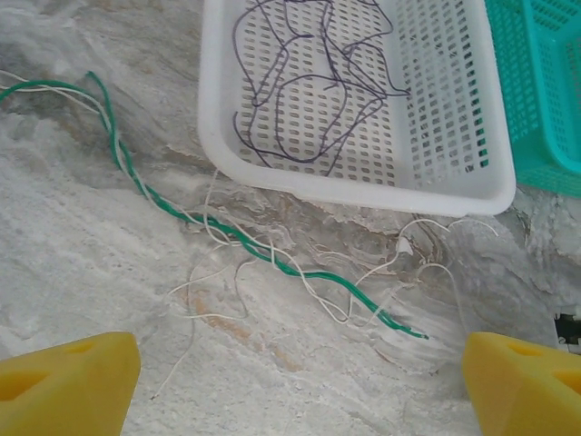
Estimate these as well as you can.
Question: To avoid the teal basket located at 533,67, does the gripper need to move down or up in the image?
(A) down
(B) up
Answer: A

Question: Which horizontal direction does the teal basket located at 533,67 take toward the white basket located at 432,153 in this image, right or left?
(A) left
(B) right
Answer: A

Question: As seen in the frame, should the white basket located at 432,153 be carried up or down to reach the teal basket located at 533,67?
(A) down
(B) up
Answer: B

